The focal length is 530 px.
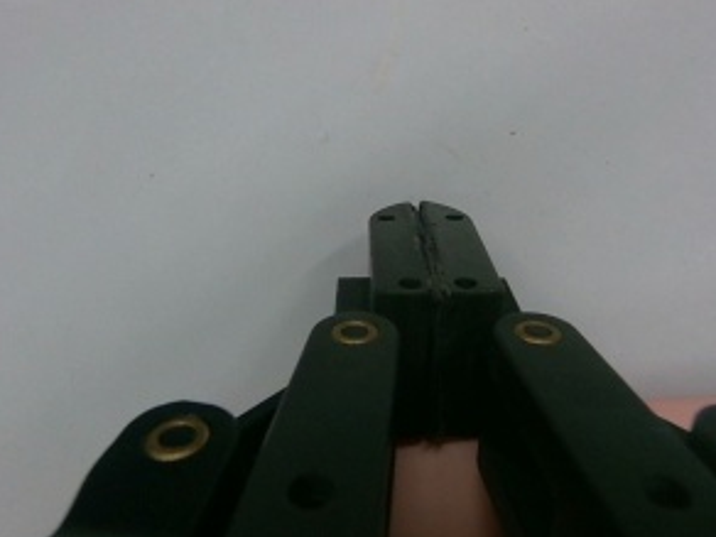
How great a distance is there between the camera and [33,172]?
0.143 m

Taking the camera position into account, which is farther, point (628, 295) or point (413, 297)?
point (628, 295)

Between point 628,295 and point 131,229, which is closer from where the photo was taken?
point 628,295

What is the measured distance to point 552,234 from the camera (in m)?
0.111

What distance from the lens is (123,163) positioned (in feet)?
0.455

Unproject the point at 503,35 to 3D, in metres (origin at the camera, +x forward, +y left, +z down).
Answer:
(0.130, -0.036, -0.058)

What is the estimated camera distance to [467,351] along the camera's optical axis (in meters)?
0.081

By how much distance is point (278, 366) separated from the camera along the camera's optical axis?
113 mm

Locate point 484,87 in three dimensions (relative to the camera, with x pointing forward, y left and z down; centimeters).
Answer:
(12.7, -3.0, -4.4)

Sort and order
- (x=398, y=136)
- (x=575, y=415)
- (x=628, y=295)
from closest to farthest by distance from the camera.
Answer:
(x=575, y=415)
(x=628, y=295)
(x=398, y=136)

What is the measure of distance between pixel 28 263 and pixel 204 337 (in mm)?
52

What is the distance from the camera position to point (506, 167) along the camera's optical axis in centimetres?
11.8

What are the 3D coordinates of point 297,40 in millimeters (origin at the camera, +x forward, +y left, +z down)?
(142, 16, -60)

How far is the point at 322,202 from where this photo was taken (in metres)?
0.124

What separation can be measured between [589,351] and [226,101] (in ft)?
0.358

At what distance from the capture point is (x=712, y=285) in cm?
10.2

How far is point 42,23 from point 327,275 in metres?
0.123

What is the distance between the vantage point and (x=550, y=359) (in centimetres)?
7.0

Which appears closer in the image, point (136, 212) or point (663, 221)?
point (663, 221)

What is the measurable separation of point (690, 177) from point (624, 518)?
0.089m

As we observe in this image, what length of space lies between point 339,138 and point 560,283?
61 mm

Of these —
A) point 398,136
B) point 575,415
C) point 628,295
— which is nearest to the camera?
point 575,415
